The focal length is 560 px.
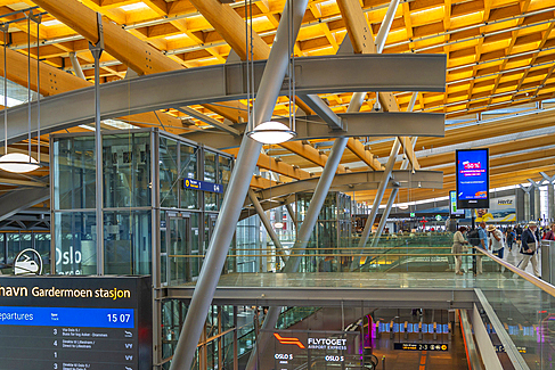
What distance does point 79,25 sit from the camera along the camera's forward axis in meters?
8.85

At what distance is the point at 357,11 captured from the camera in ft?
33.3

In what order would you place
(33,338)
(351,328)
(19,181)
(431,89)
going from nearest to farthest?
1. (33,338)
2. (431,89)
3. (351,328)
4. (19,181)

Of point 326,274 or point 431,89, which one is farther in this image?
point 326,274

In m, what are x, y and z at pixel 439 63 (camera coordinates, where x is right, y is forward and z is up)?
(2.68, 9.30, 1.98)

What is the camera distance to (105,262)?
1358cm

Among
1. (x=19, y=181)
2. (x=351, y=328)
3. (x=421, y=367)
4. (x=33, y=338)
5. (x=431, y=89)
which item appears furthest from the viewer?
(x=421, y=367)

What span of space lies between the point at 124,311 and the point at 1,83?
992 centimetres

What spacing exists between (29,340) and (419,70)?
718 centimetres

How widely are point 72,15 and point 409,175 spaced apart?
25.0 m

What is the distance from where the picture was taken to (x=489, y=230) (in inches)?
661

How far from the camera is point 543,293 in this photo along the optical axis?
4842 millimetres

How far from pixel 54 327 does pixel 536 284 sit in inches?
245

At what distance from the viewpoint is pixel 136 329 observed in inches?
299

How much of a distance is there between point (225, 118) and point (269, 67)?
1008 cm

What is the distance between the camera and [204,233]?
1570 centimetres

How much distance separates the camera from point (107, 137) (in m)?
13.8

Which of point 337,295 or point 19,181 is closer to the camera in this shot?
point 337,295

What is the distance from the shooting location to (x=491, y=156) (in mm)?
40838

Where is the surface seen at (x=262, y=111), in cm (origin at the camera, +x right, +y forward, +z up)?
(-21, 942, 117)

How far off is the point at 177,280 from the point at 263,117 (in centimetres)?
617

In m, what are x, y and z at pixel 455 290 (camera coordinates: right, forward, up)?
(3.94, 11.94, -2.35)

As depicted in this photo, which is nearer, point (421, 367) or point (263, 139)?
point (263, 139)
